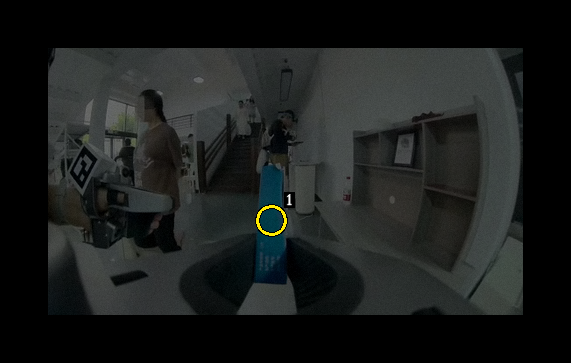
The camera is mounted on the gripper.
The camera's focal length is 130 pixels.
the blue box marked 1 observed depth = 99 mm
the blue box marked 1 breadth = 20 mm
